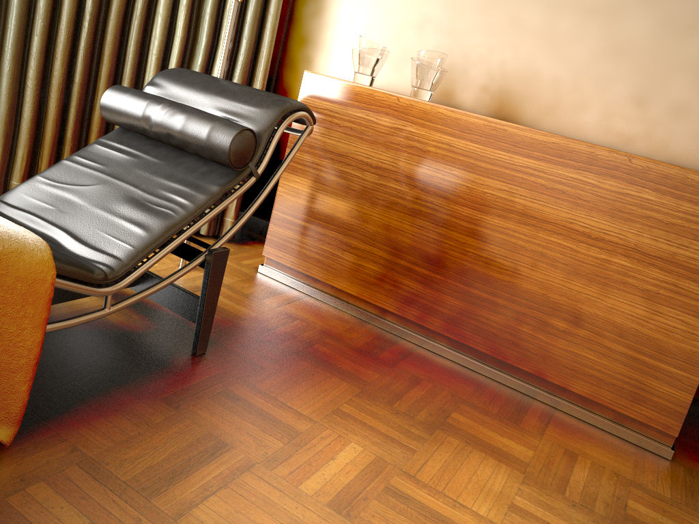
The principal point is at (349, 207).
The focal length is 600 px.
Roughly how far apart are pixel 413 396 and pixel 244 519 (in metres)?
0.80

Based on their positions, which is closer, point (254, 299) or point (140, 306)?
point (140, 306)

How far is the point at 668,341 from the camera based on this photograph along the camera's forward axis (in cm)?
189

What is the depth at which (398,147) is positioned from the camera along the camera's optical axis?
7.51 feet

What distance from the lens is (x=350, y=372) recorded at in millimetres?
1961

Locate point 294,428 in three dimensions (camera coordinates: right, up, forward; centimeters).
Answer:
(-14, -58, 158)

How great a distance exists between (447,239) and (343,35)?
120 cm

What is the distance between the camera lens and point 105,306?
1.48 meters

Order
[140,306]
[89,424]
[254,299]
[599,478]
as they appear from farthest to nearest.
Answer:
[254,299]
[140,306]
[599,478]
[89,424]

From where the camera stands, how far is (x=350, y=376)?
193 centimetres

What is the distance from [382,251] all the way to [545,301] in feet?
2.07

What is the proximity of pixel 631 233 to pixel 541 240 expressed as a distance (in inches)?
11.0

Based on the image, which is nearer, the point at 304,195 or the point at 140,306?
the point at 140,306

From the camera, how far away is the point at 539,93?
2452mm

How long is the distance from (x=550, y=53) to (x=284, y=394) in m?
1.67

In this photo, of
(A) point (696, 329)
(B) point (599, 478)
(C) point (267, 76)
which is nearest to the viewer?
(B) point (599, 478)

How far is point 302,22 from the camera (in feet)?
9.75

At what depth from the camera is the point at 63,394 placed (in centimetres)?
148

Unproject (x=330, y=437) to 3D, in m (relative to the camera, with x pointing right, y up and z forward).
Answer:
(-0.05, -0.60, 1.58)

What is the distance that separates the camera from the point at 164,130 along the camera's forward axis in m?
1.82

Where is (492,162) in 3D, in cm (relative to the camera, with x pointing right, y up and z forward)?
(50, 16, 212)

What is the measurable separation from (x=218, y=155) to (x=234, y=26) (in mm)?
783

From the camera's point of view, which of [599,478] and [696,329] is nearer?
[599,478]
